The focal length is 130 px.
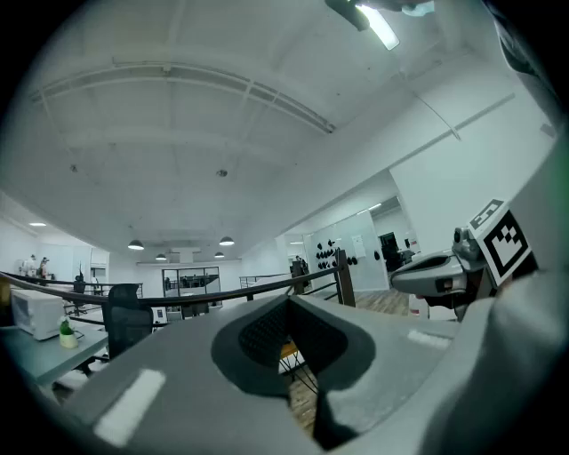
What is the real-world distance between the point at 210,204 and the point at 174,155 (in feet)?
6.105

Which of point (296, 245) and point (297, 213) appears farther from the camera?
point (296, 245)

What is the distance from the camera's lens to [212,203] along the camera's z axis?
3721 mm

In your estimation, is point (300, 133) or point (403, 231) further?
point (403, 231)

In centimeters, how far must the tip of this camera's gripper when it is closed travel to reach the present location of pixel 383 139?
237.5

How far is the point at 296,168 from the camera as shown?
10.003ft

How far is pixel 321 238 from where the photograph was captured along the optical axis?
198.26 inches

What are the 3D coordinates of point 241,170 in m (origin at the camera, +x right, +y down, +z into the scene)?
(-1.096, -1.445, 3.002)

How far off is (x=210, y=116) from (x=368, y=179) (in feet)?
9.146

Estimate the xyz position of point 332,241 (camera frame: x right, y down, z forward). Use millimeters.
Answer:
(1623, 416, 4656)

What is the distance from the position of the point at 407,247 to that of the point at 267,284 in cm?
517.0

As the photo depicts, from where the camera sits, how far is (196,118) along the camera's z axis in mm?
1638

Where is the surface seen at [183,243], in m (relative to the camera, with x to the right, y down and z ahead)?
(-4.635, 0.601, 5.162)

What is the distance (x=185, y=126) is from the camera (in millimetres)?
1670

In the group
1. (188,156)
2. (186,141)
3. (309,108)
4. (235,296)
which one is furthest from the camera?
(188,156)

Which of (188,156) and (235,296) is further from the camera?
(188,156)

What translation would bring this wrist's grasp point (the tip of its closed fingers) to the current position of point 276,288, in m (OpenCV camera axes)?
(-0.116, 0.599, 1.306)

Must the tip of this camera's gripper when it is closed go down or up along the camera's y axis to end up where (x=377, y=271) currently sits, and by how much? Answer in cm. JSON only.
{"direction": "down", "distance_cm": 115.3}

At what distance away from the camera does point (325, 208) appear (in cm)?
260.4

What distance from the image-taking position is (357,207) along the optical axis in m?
3.870

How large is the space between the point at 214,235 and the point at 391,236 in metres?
7.187

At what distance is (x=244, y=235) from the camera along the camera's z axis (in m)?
5.520

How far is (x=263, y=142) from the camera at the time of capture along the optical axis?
248.8cm

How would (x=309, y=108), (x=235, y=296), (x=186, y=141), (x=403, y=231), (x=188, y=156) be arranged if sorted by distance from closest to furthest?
1. (x=235, y=296)
2. (x=309, y=108)
3. (x=186, y=141)
4. (x=188, y=156)
5. (x=403, y=231)

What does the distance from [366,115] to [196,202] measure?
452.0 centimetres

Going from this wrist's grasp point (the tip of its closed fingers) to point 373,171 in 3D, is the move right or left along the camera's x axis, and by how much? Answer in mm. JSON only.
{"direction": "right", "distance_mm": 1248}

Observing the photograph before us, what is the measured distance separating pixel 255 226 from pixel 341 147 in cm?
364.0
